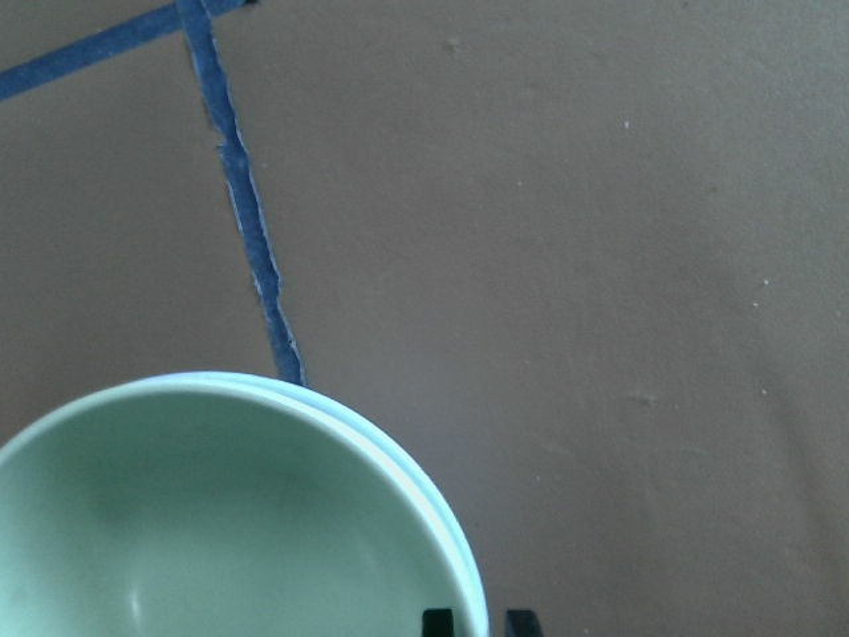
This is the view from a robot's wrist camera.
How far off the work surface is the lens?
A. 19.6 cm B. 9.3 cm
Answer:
A. 19.6 cm
